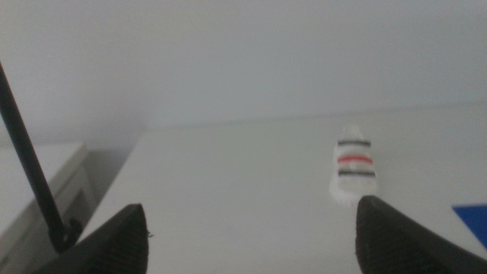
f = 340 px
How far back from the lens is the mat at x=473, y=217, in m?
0.355m
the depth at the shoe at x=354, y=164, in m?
0.407m
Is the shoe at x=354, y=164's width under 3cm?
Nope
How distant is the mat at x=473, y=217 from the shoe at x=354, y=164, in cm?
12.9cm
